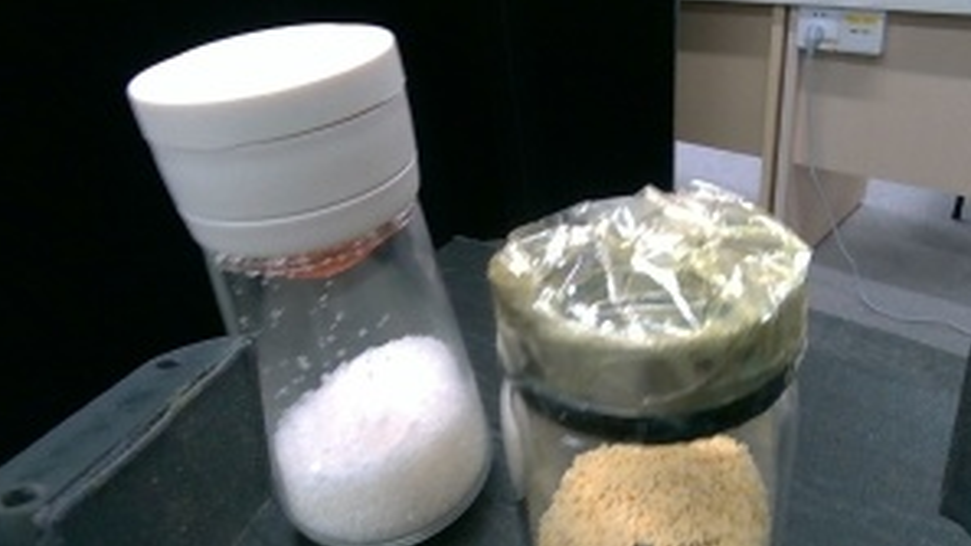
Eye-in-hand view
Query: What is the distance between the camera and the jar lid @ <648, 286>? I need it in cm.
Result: Close to 11.3 cm.
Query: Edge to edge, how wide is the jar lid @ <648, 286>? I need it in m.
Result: That'd be about 0.051 m.
